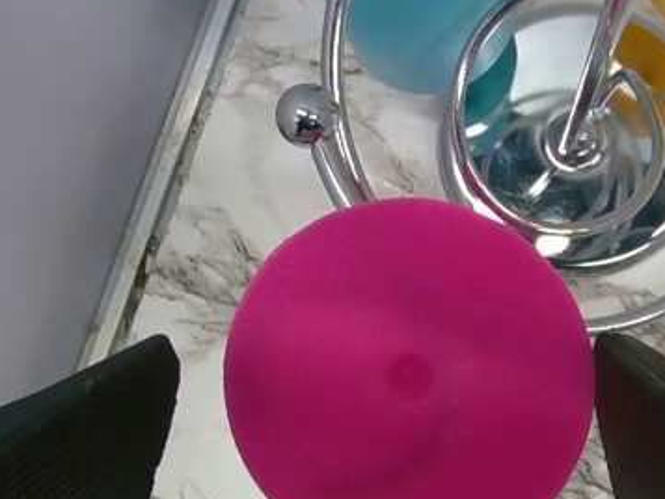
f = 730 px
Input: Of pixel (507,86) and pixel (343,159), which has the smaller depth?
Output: Pixel (343,159).
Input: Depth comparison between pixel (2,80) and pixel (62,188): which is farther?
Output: Pixel (62,188).
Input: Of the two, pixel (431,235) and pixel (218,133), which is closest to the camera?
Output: Pixel (431,235).
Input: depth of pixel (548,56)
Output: Around 15.0 inches.
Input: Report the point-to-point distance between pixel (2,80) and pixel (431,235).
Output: Around 10.6 inches.
